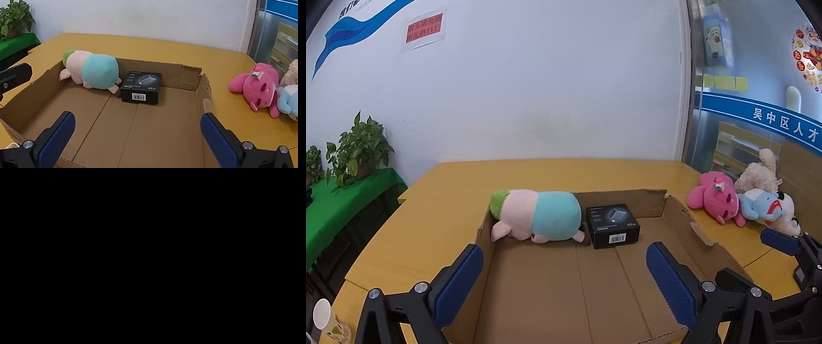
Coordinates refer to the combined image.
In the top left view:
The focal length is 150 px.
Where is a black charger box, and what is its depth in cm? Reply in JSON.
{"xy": [141, 88], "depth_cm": 38.1}
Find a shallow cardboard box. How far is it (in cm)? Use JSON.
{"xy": [185, 75], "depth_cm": 44.2}
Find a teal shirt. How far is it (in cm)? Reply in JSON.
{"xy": [92, 71], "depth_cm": 38.7}
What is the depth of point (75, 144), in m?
0.27
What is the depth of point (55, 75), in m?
0.41
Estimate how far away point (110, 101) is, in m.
0.40
